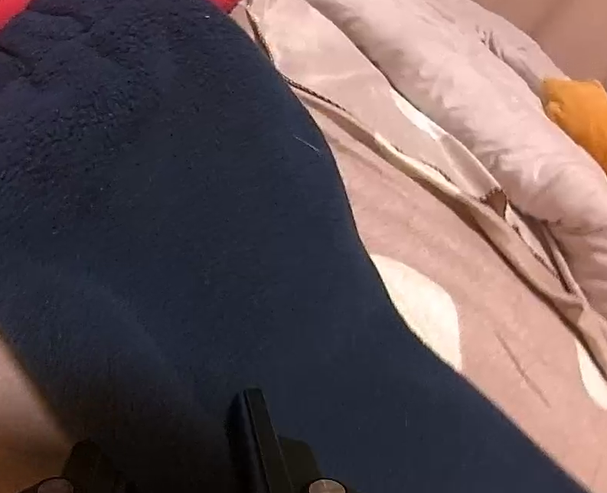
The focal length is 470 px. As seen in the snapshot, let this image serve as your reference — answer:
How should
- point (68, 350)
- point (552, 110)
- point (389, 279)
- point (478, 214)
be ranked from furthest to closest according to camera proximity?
1. point (552, 110)
2. point (478, 214)
3. point (389, 279)
4. point (68, 350)

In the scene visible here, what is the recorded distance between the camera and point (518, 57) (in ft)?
2.163

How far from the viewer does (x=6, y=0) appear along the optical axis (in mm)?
98

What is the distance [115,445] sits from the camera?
0.084 metres

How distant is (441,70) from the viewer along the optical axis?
1.229ft

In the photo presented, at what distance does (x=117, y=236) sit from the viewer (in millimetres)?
107

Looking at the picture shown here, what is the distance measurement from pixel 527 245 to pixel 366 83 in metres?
0.165

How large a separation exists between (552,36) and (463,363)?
1.059 m

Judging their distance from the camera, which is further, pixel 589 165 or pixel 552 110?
pixel 552 110

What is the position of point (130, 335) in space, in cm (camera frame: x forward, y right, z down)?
(9.9, -3.9, 2.0)

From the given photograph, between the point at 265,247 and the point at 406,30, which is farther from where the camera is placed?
the point at 406,30

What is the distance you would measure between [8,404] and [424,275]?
175mm

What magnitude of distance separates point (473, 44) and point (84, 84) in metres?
0.564

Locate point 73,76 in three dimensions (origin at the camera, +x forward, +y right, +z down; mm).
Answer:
(98, -53, -42)

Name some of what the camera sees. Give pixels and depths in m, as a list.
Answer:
- navy sock (168, 234): 0.113 m

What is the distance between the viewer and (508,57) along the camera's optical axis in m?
0.660

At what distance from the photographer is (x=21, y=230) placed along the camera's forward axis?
9.7cm

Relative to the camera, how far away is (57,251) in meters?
0.100
